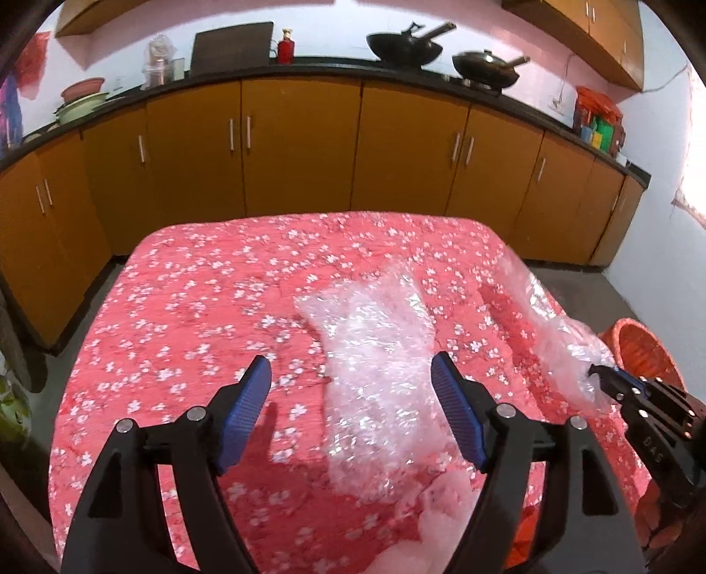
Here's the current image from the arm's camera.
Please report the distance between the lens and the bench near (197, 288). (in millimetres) 248 mm
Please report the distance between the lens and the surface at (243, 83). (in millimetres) 616 mm
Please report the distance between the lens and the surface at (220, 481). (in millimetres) 122 mm
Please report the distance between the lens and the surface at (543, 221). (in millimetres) 1058 mm
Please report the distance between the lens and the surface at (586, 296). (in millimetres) 1142 mm
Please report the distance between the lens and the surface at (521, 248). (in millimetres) 1163 mm
